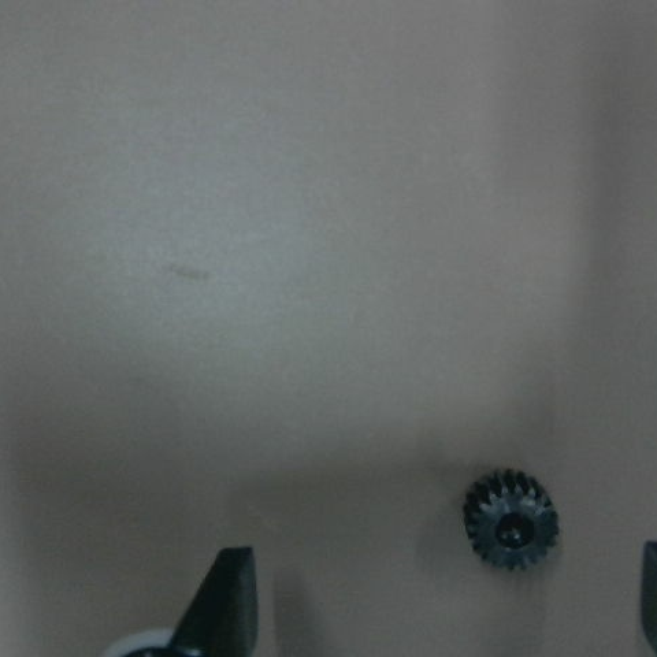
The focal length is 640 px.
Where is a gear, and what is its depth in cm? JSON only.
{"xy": [511, 519], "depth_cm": 16.3}
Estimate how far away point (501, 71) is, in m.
0.146
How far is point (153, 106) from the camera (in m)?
0.146
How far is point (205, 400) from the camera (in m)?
0.162
